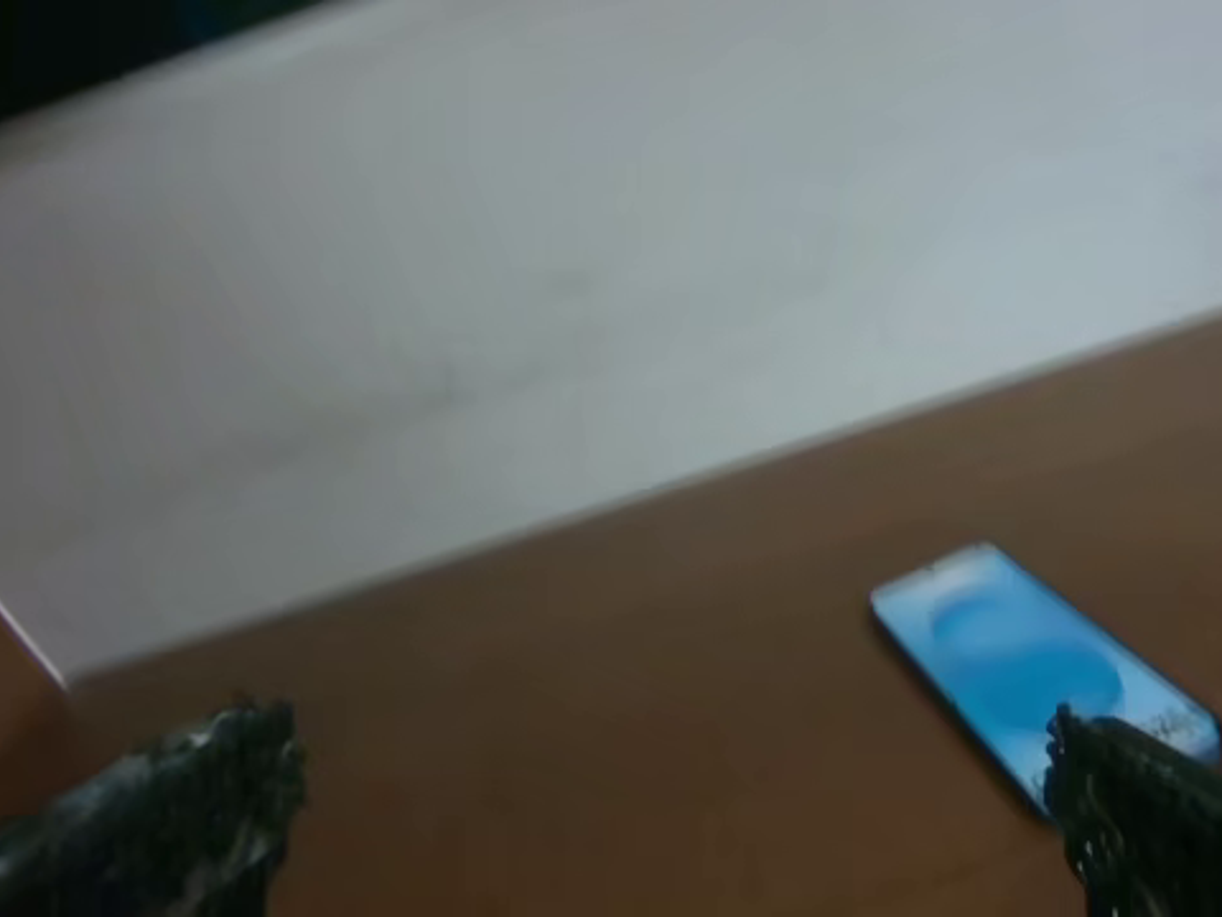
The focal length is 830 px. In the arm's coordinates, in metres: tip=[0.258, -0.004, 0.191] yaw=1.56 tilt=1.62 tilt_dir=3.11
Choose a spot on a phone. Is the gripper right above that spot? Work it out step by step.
Phone: pixel (1009, 650)
Where the gripper would land: below the image
Error right in the image ~ 0.086 m
Error up in the image ~ 0.230 m
Image right, in the arm's axes = (cos(yaw), sin(yaw)) = (cos(1.56), sin(1.56)) = (0.011, 1.000)
Image up, in the arm's axes = (-sin(yaw), cos(yaw)) = (-1.000, 0.011)
Move = error right * image right + error up * image up = 0.086 * (0.011, 1.000) + 0.230 * (-1.000, 0.011) = (-0.229, 0.089) m
Target = tip + move = (0.258, -0.004) + (-0.229, 0.089) = (0.029, 0.085) m
Length of the move = sqrt((-0.229)**2 + 0.089**2) = 0.246 m
Lined up (within 0.02 m)? 0.246 >= 0.02, so no
